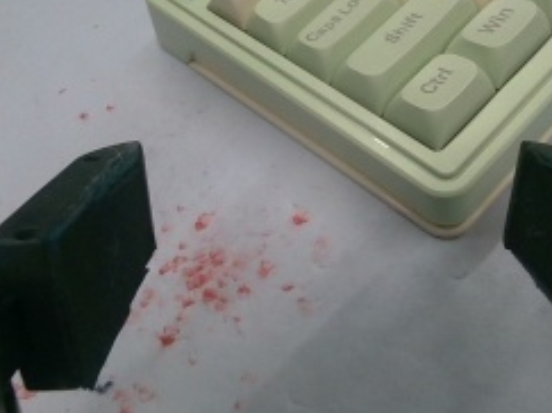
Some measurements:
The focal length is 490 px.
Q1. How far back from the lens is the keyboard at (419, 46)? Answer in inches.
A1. 5.0 inches.

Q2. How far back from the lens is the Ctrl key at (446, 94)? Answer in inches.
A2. 4.6 inches.

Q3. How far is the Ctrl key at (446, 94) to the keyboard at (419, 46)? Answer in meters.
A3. 0.018 meters.

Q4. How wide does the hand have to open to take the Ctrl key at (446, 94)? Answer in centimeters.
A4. 2.2 centimeters.

